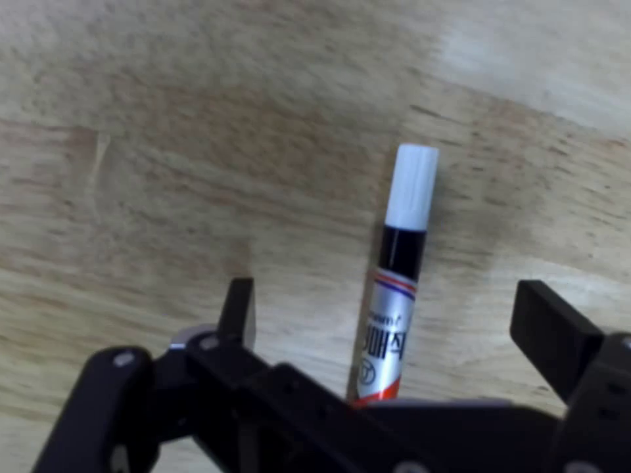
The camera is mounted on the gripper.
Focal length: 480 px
Does the surface at (385, 345) fall at a range of less than 12 cm from the camera? Answer yes or no. no
What's the z-distance of the surface at (417, 169) from the camera? 16.2 cm
Depth estimate for the surface at (203, 129), please. 16.3 cm
Checking: how far is the surface at (0, 87) from my camera right now? 15.2 cm
How distant is the surface at (385, 345) from the surface at (407, 134)? 7.5 cm
how far away is the surface at (228, 234) from the camera in this shot 17.1 cm
Could you estimate how far the surface at (467, 230) is from the camera? 18.3 cm
